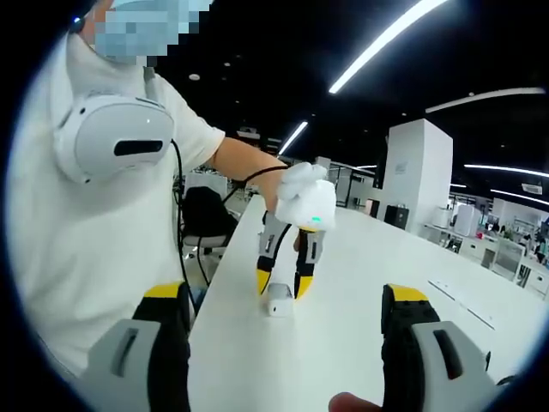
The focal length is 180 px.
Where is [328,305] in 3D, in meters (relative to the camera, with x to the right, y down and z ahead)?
(0.078, 0.174, 0.283)

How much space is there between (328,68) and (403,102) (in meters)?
1.49

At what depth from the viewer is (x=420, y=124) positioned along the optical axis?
2.28m

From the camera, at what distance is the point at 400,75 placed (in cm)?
169.6

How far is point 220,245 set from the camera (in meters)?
1.42

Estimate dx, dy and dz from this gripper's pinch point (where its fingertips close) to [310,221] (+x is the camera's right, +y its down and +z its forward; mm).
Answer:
(17, -40, 71)

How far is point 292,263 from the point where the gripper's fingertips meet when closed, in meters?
0.33

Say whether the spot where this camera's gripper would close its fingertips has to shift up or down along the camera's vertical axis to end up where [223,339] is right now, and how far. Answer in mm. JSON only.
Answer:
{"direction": "down", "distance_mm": 110}

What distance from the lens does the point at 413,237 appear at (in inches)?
39.57

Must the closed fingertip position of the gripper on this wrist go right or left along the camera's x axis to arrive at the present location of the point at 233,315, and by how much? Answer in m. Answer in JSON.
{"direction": "left", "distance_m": 0.086}

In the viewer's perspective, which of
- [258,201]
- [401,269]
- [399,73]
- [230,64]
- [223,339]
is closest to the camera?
[223,339]

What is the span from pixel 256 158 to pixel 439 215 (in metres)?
2.96

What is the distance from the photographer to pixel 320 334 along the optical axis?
211 millimetres

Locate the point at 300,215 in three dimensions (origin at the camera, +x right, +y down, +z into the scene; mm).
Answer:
(18, 8, 197)

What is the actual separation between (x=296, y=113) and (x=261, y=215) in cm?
376.9

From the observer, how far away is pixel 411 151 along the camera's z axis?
8.473ft

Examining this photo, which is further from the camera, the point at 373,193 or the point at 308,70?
the point at 373,193

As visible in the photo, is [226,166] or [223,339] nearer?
[223,339]

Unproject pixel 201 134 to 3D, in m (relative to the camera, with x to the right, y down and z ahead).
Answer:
(-0.177, -0.158, 0.335)

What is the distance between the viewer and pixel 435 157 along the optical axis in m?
2.29

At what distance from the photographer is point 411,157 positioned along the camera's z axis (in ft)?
8.47

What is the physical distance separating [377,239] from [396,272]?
0.39 m

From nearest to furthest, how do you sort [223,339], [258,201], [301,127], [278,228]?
1. [223,339]
2. [278,228]
3. [258,201]
4. [301,127]

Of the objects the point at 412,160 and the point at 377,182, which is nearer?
the point at 412,160

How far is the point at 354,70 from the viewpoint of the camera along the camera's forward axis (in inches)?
67.69

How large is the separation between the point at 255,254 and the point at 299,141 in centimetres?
543.7

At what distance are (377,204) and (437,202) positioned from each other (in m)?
1.37
